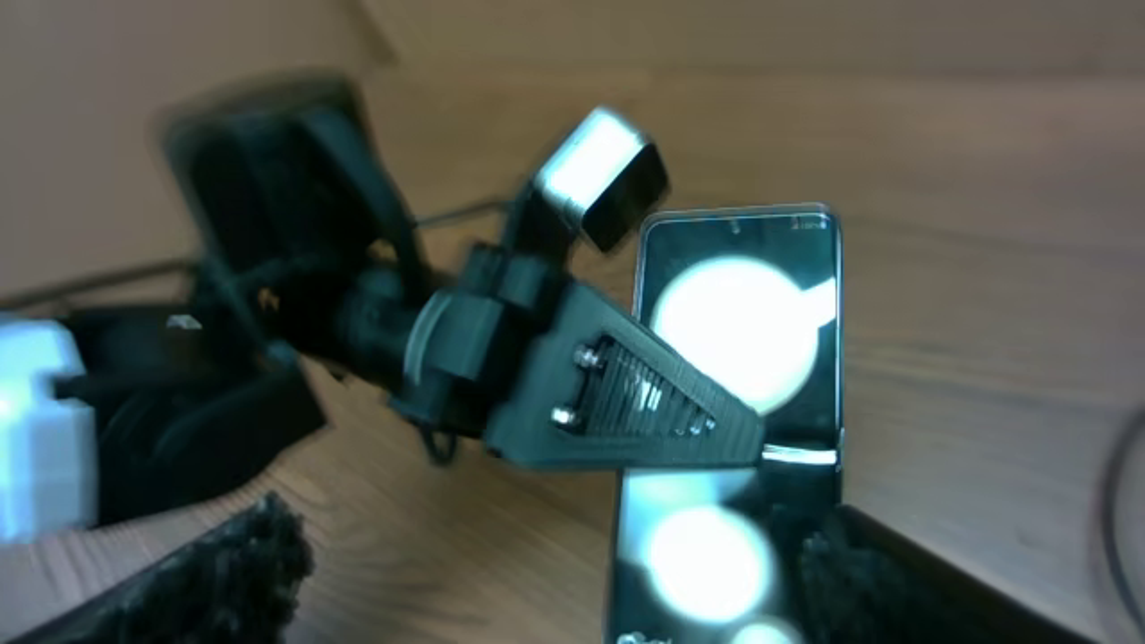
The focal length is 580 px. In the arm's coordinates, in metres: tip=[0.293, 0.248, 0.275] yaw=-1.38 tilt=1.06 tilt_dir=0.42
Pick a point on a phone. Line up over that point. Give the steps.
Phone: pixel (737, 265)
Going straight down, the gripper lands at: (694, 614)
Gap right in the picture ≈ 0.032 m
Gap up in the picture ≈ 0.118 m
Picture right, in the arm's axes = (cos(yaw), sin(yaw)) = (cos(-1.38), sin(-1.38)) = (0.190, -0.982)
Picture up, in the arm's axes = (-sin(yaw), cos(yaw)) = (0.982, 0.190)
Move = gap right * picture right + gap up * picture up = 0.032 * (0.190, -0.982) + 0.118 * (0.982, 0.190) = (0.122, -0.009) m
Target = tip + move = (0.293, 0.248) + (0.122, -0.009) = (0.415, 0.239) m
Length of the move = sqrt(0.122^2 + (-0.009)^2) = 0.122 m
Lined up to begin with (within 0.02 m)? 0.122 >= 0.02, so no
